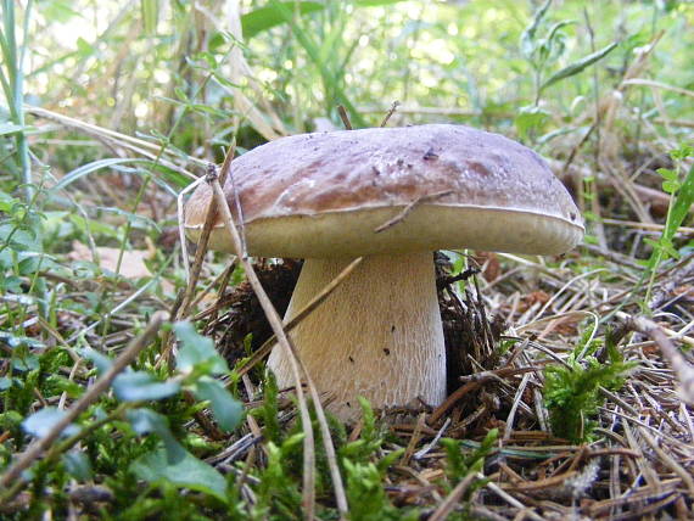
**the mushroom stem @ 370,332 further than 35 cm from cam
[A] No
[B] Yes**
[A] No

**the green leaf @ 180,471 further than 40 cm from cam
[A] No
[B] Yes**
[A] No

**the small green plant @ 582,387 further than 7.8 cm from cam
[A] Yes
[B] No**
[A] Yes

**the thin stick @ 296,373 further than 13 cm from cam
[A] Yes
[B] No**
[A] Yes

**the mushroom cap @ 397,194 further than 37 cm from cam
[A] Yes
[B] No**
[B] No

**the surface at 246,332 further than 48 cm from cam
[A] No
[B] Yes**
[A] No

